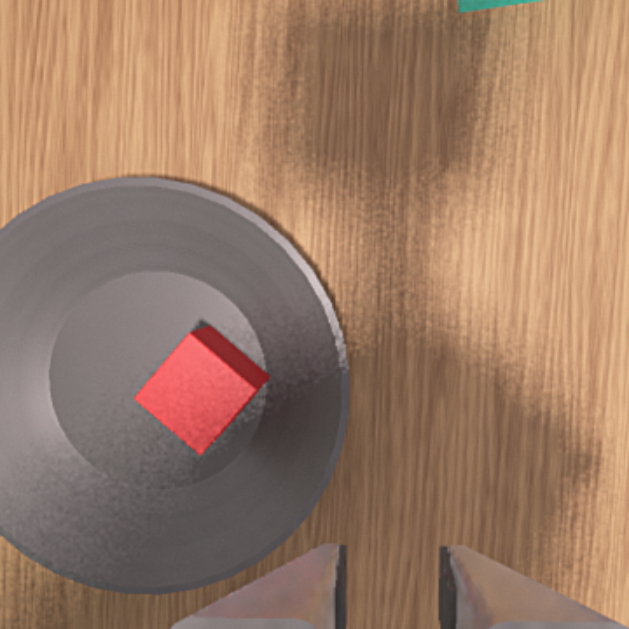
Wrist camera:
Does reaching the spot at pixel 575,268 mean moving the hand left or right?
Right.
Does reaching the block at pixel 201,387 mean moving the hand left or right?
Left.
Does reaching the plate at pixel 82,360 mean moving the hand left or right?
Left.
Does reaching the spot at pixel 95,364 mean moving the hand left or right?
Left.
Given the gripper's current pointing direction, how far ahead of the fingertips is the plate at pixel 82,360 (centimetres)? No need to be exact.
12 centimetres.
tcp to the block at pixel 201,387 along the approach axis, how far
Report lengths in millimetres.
84 millimetres.
